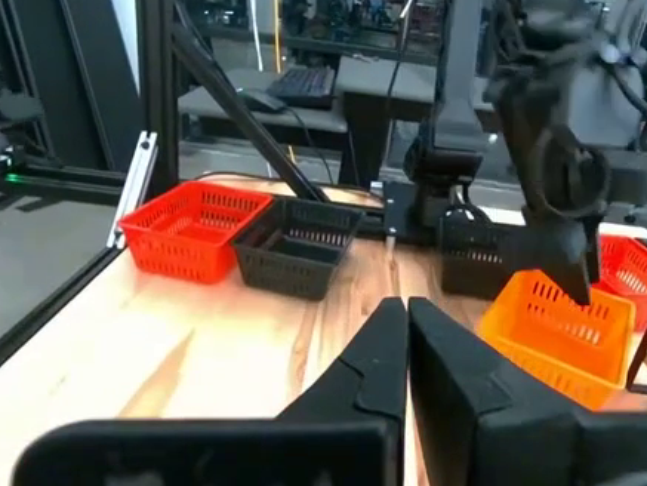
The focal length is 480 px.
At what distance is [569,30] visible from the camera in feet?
1.163

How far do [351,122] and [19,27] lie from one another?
2114 millimetres

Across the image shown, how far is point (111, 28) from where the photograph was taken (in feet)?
8.896

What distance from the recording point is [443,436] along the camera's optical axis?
74mm

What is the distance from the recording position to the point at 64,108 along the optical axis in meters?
2.586

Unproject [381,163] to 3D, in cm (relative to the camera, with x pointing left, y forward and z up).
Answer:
(-12.4, 100.4, 16.7)

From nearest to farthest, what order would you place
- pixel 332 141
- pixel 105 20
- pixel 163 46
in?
pixel 163 46 → pixel 332 141 → pixel 105 20

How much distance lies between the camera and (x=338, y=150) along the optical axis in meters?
0.997

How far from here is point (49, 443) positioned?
37 millimetres

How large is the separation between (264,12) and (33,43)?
1.461 metres

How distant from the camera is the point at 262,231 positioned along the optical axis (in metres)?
0.553

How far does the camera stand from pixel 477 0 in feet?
1.749

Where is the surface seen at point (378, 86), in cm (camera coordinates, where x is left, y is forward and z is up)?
(-11.6, 99.0, 32.6)

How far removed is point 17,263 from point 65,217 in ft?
1.504

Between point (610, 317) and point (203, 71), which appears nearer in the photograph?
point (610, 317)

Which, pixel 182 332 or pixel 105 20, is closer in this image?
pixel 182 332

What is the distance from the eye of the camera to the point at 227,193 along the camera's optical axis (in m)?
0.612

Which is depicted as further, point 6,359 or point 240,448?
point 6,359

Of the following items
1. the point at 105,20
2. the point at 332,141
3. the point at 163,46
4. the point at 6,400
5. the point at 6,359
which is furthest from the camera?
the point at 105,20

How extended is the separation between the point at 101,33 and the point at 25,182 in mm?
2383

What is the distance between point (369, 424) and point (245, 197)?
585mm

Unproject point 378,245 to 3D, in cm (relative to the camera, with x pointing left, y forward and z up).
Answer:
(-7.3, 62.4, -0.3)

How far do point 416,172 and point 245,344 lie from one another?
0.324 metres
